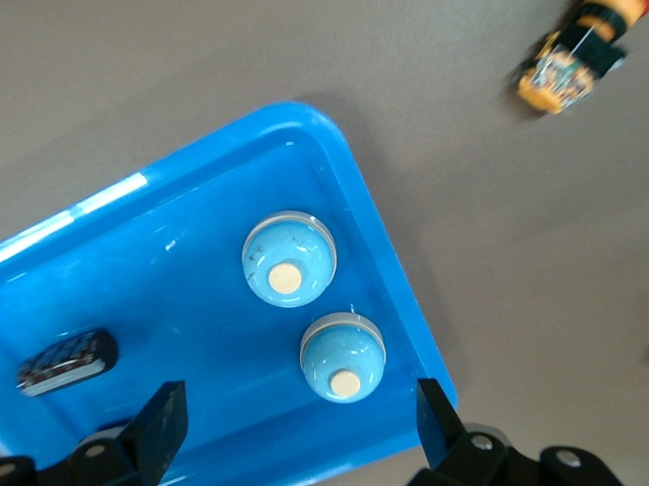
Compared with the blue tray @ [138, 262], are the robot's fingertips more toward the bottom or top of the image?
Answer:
Bottom
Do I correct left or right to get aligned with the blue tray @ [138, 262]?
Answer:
Left
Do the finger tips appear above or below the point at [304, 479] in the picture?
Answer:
Above
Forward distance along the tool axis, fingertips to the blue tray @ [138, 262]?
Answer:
~12 cm
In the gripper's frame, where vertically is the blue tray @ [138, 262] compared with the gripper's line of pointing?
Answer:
3 cm up
